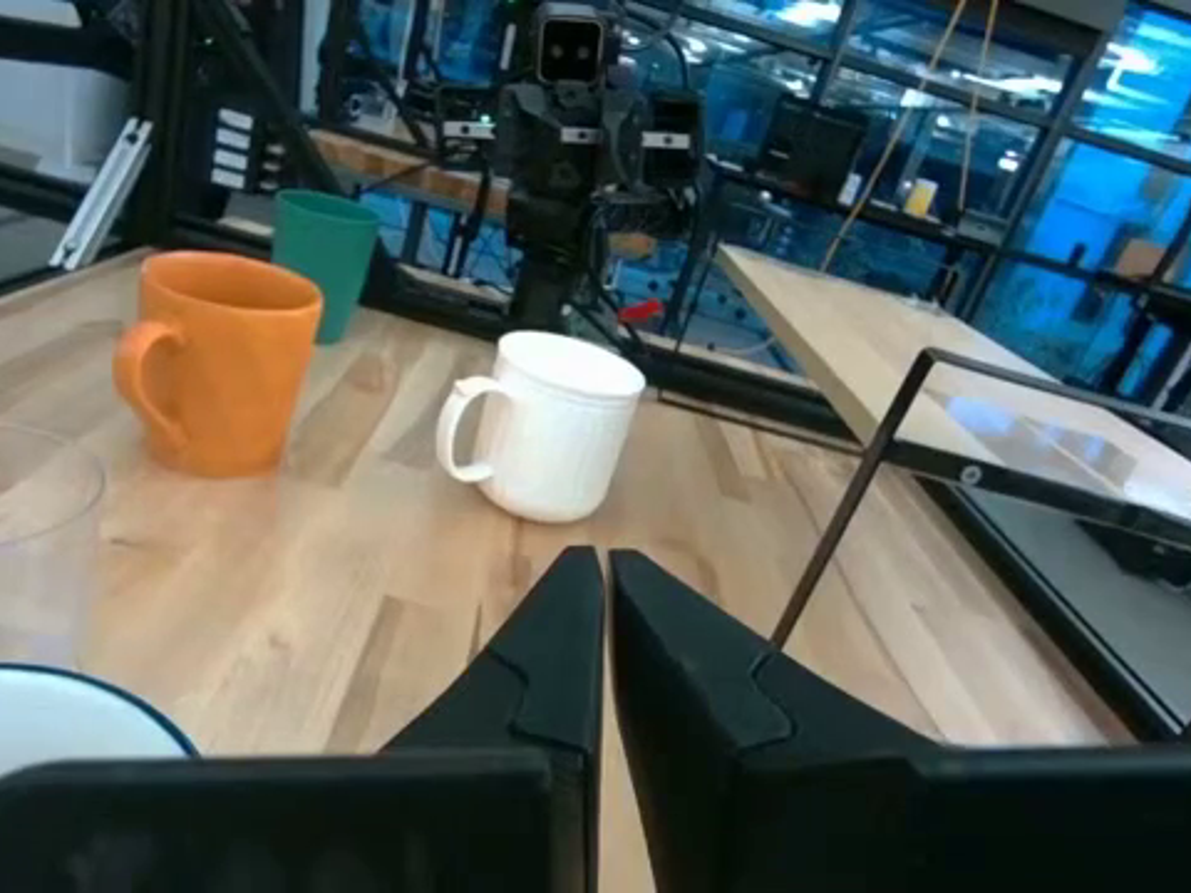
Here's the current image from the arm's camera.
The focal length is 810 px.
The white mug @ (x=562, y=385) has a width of 10.0 cm.
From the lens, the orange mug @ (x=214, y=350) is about 37.8 cm away.
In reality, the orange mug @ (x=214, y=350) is 8.7 cm wide.
